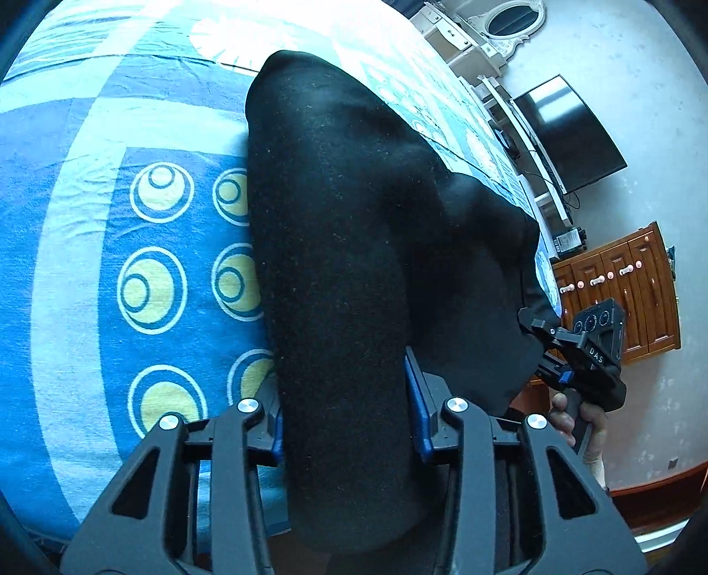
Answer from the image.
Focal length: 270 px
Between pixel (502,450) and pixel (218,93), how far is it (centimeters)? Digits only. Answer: 24.0
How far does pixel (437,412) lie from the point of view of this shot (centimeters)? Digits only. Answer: 7.8
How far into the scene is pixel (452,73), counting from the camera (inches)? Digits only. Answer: 29.8
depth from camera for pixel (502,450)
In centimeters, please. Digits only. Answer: 6.2
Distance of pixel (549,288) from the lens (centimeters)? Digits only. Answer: 51.0
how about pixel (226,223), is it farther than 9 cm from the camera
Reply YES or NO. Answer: YES
